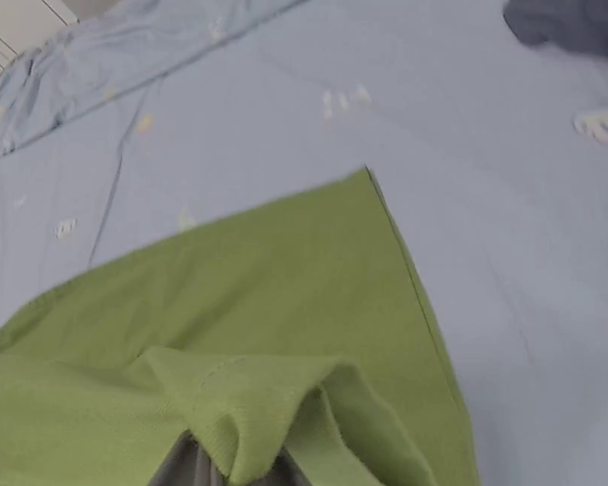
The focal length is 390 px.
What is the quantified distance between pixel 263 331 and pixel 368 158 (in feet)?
0.547

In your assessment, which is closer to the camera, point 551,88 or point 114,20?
point 551,88

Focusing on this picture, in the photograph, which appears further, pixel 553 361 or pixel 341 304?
pixel 341 304

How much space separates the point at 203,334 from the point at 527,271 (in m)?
0.238

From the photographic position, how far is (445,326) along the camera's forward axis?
0.805ft

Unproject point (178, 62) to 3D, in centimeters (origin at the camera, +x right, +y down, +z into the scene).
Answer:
(-19.3, -29.1, 56.3)

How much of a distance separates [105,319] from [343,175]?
0.262 meters

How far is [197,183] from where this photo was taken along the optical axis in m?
0.403

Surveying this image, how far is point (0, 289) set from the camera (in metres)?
0.478

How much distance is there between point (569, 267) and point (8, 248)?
715 millimetres

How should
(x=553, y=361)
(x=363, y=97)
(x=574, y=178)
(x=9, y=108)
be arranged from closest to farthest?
(x=553, y=361)
(x=574, y=178)
(x=363, y=97)
(x=9, y=108)

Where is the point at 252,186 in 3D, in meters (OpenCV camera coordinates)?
(-0.048, -0.054, 0.367)

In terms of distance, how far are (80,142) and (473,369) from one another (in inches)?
25.77

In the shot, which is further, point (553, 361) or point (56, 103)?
point (56, 103)

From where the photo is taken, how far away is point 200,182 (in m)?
0.401

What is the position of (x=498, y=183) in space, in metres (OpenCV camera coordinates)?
(0.143, -0.042, 0.275)

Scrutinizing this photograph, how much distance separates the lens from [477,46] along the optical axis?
0.342 m

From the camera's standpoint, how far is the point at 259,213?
0.343 metres

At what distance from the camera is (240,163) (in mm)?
390

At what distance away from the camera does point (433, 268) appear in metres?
0.266

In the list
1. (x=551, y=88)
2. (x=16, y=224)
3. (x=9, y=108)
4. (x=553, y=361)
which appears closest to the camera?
(x=553, y=361)

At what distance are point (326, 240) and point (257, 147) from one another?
146 millimetres

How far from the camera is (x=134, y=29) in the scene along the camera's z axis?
602 mm
